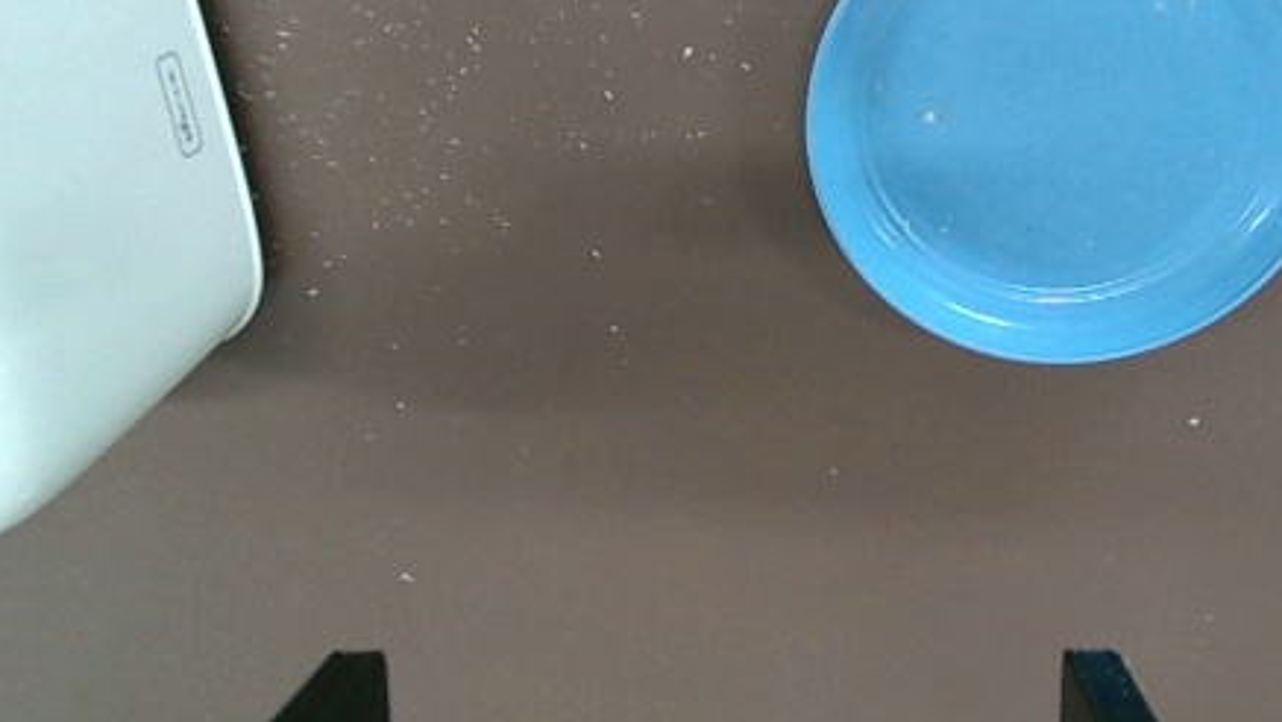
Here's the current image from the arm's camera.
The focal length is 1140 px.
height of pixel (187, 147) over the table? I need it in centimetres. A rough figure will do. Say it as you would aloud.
Five centimetres
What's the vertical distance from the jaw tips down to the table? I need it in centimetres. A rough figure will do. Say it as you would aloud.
Thirty centimetres
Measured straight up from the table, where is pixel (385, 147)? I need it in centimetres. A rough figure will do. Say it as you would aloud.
Zero centimetres
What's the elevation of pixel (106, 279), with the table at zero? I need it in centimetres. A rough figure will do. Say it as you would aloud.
Eleven centimetres
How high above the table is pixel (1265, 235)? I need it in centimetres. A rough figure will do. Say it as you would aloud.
Two centimetres
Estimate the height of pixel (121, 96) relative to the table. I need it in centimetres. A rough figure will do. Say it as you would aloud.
Seven centimetres
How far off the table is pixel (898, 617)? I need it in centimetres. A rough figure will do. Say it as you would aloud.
Zero centimetres
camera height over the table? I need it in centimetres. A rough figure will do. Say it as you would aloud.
Forty-two centimetres
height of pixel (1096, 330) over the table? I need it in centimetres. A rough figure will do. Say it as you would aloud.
Two centimetres
